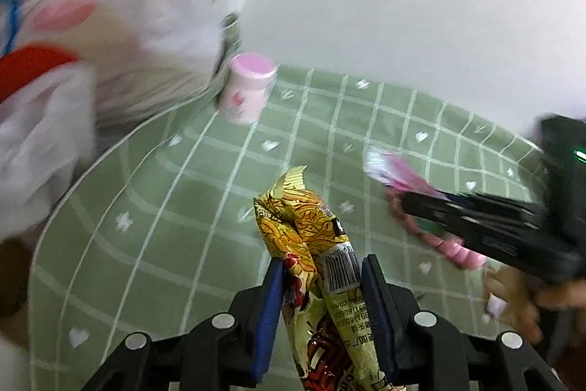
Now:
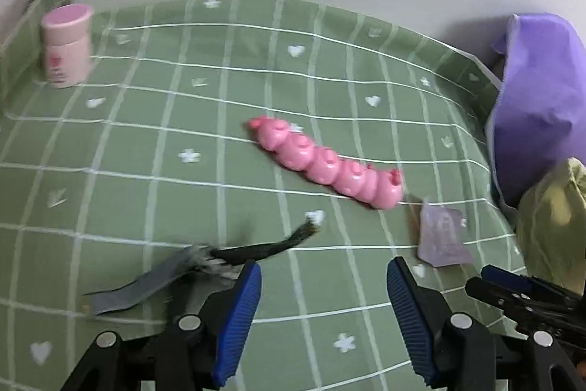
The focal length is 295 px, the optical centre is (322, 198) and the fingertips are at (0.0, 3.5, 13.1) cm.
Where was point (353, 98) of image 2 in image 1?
[457, 181]
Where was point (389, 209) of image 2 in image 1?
[472, 270]
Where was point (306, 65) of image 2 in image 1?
[427, 149]
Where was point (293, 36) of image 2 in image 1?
[420, 125]
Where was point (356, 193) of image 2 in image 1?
[453, 255]
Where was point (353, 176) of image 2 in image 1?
[453, 244]
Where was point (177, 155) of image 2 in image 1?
[338, 206]
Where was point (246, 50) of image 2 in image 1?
[385, 130]
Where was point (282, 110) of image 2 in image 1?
[407, 183]
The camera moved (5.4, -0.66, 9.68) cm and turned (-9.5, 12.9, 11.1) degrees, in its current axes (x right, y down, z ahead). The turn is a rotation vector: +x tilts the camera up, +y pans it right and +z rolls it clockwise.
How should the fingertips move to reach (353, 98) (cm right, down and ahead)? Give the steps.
In image 1: (457, 181)
Lens distortion: too large to triangulate
Depth by eye ≈ 31.8 cm
Right of the camera ≈ 3.5 cm
Down from the camera ≈ -11.2 cm
From the fingertips = (right, down, depth) − fingertips = (3.5, -11.2, 31.8) − (0.0, 3.5, 13.1) = (3.5, -14.7, 18.7) cm
Would the fingertips close on that exact spot? no
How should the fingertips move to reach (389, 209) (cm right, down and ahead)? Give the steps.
In image 1: (472, 270)
Lens distortion: too large to triangulate
Depth by eye ≈ 25.5 cm
Right of the camera = (x − centre x) × depth / focal length = (389 − 322) × 25.5 / 295 = 5.8 cm
Down from the camera = (y − centre y) × depth / focal length = (209 − 198) × 25.5 / 295 = 1.0 cm
From the fingertips = (right, down, depth) − fingertips = (5.8, 1.0, 25.5) − (0.0, 3.5, 13.1) = (5.8, -2.5, 12.4) cm
Would the fingertips close on that exact spot? no
